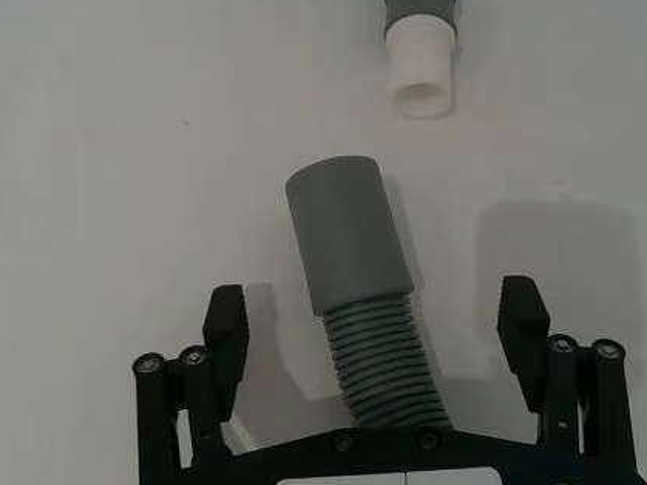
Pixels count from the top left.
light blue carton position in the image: not in frame
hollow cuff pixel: (346,237)
